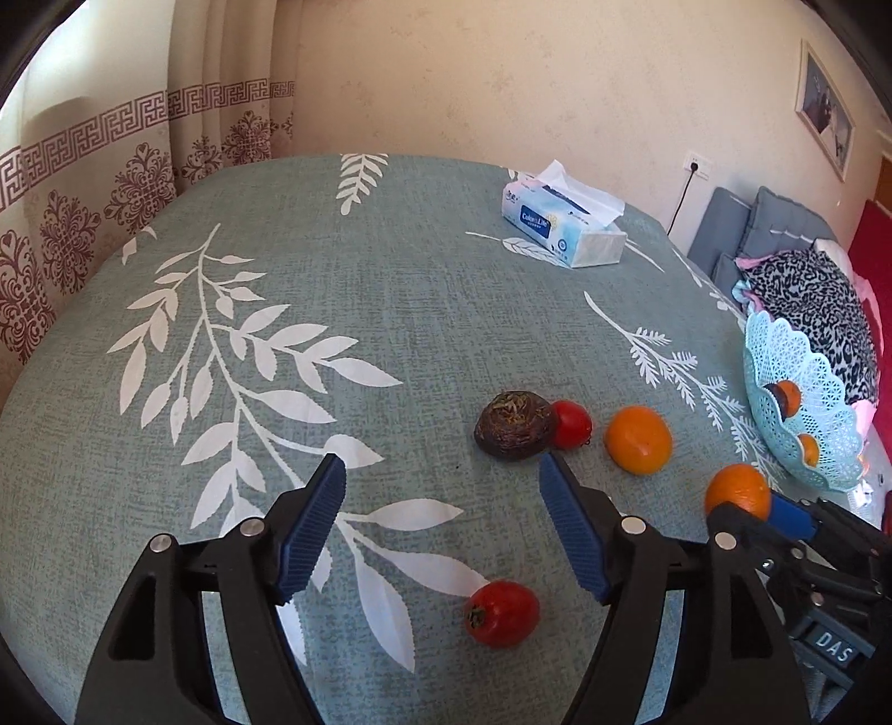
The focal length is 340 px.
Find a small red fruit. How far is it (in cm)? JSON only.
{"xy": [503, 610], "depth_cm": 10.1}
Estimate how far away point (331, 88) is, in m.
0.729
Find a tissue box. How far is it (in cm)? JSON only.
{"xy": [546, 214], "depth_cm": 31.7}
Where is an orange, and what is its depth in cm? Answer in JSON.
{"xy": [636, 436], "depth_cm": 16.2}
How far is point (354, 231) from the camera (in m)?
0.301
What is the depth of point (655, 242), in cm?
44.0
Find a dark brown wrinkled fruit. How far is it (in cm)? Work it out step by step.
Position in the image: (518, 424)
Edges: (502, 458), (531, 392)
Apparent span = √((531 − 502)² + (458 − 392)²) = 72 px
Real span ≈ 3.6 cm
Depth = focal length × real span / apparent span = 340 × 3.6 / 72 = 17.0 cm
